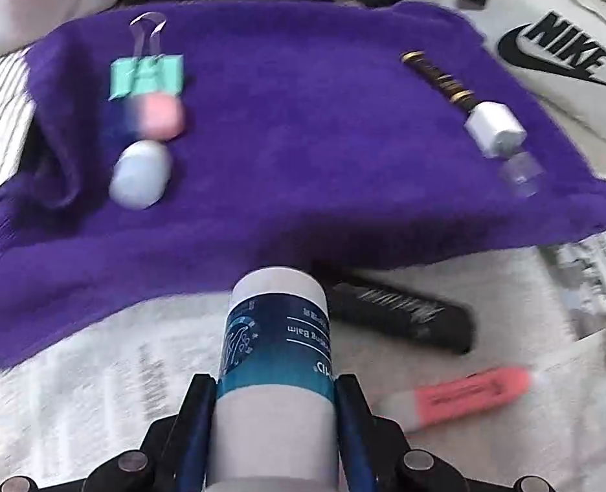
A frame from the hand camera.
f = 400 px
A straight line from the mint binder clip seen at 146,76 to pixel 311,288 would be 175 mm long.
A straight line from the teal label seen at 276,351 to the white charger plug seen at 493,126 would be 217 mm long.
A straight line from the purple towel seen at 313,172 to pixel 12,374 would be 170 mm long.
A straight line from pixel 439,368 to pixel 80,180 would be 180 mm long.
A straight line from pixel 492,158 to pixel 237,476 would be 249 mm long.
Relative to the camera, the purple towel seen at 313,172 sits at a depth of 203 mm.
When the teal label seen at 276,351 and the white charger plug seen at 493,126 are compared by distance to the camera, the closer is the teal label.
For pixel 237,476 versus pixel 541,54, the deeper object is pixel 541,54.
